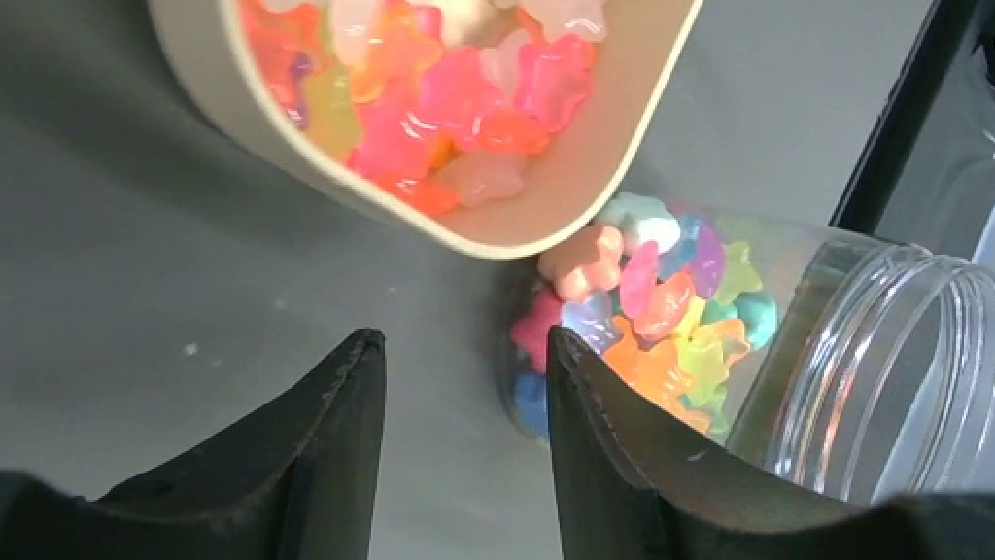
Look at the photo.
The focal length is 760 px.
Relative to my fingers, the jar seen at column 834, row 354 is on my right.
